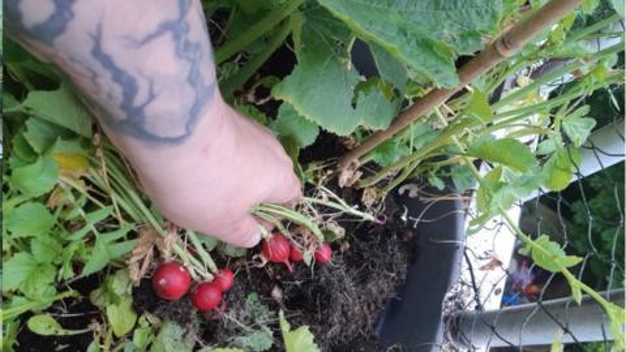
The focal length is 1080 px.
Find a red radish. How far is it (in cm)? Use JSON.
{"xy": [171, 280], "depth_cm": 73.2}
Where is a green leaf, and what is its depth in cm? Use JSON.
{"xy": [331, 82], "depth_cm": 69.0}
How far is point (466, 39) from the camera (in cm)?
60.1
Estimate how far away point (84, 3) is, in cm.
55.8
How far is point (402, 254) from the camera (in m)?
0.852
